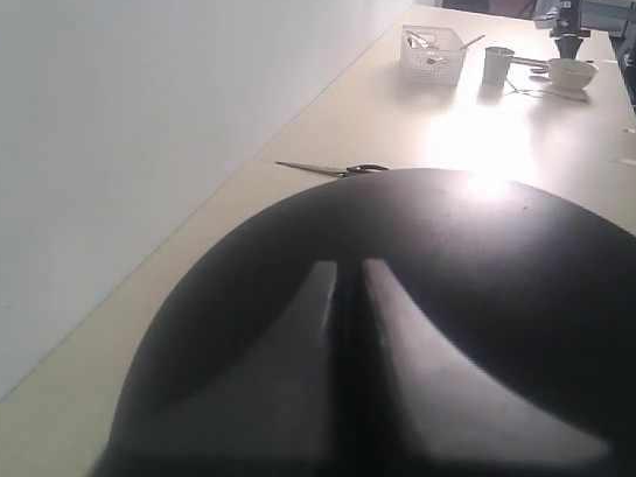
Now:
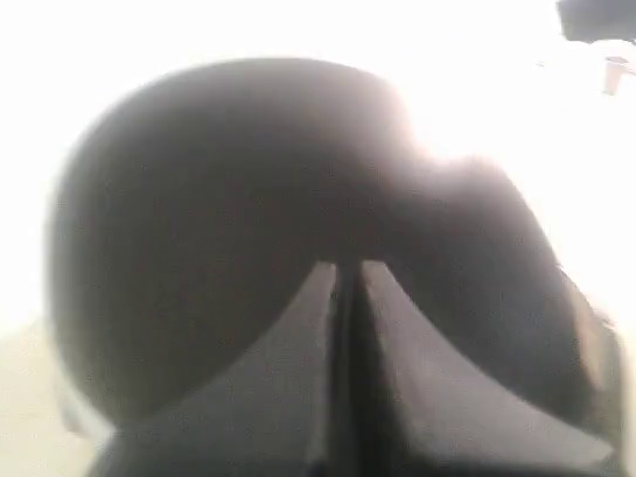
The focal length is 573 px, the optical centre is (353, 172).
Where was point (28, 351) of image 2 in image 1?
out of view
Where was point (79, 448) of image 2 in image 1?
out of view
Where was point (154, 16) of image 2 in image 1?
[37, 64]
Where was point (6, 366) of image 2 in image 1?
out of view
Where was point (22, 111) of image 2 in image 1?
out of view
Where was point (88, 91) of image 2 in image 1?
out of view
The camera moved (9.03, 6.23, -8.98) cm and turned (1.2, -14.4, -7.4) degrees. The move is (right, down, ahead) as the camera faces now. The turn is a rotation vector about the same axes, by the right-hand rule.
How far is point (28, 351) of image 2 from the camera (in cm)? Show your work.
In image 1: out of view, so can't triangulate
Estimated depth ≈ 58.6 cm
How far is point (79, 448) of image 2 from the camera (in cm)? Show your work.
In image 1: out of view, so can't triangulate
Estimated depth ≈ 49.0 cm
